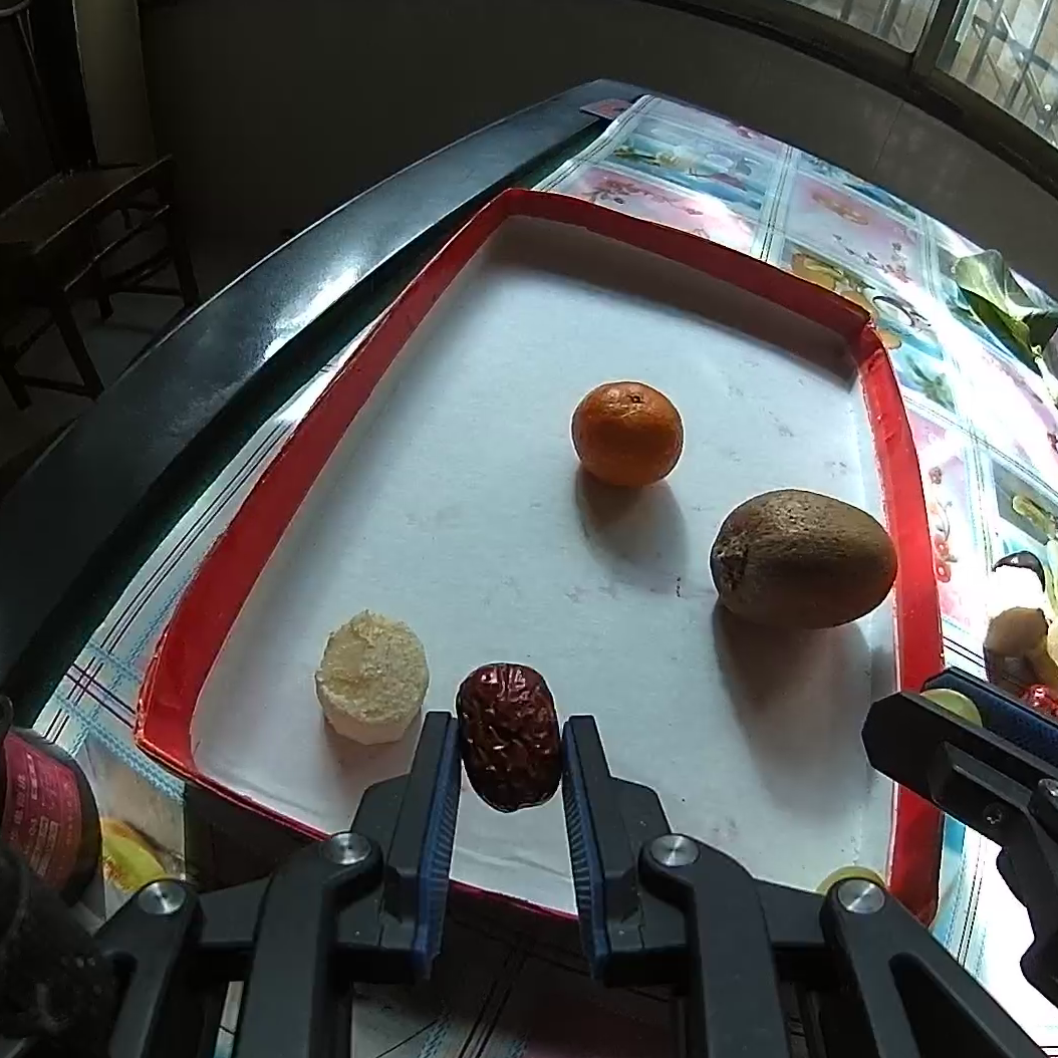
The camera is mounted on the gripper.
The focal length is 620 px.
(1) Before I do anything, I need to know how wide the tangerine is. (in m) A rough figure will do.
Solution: about 0.04 m
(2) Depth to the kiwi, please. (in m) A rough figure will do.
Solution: about 0.15 m
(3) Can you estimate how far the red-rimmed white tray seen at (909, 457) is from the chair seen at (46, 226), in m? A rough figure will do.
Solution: about 1.31 m
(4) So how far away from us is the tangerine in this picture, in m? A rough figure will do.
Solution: about 0.18 m
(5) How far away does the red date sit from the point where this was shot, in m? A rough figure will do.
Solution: about 0.11 m
